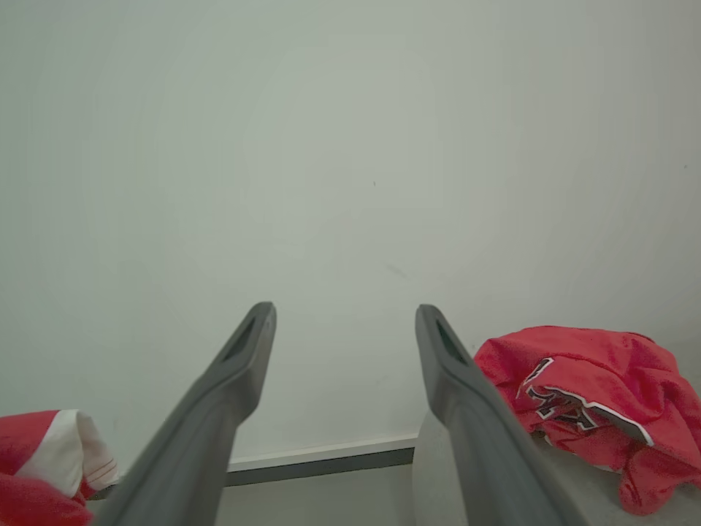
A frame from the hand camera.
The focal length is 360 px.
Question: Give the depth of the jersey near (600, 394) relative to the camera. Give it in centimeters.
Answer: 25.1 cm

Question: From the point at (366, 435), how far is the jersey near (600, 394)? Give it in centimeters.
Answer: 58.6 cm

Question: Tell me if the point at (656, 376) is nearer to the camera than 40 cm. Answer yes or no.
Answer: Yes

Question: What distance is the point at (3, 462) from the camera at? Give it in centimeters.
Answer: 20.7 cm

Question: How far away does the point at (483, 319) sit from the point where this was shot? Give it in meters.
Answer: 0.685 m

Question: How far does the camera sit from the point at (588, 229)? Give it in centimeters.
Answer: 64.3 cm

